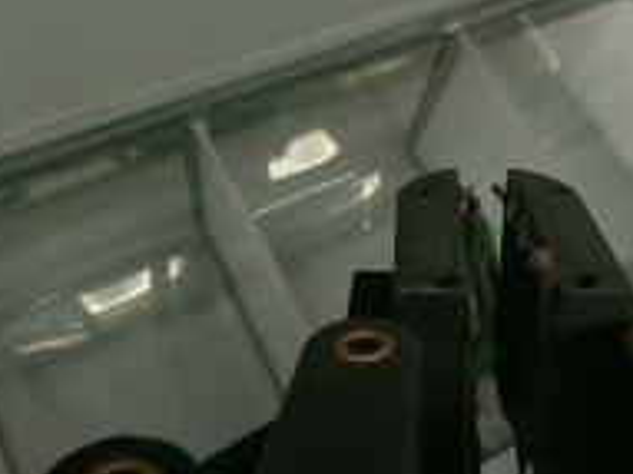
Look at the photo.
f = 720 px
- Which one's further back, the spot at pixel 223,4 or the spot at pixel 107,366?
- The spot at pixel 223,4
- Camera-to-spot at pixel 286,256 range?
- 14.8cm
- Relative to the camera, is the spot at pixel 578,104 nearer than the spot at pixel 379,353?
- No
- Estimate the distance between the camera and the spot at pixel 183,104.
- 11.5cm
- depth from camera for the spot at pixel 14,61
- 15.2cm
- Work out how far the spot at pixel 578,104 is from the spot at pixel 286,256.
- 8.0cm
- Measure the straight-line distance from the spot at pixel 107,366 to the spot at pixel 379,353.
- 8.1cm
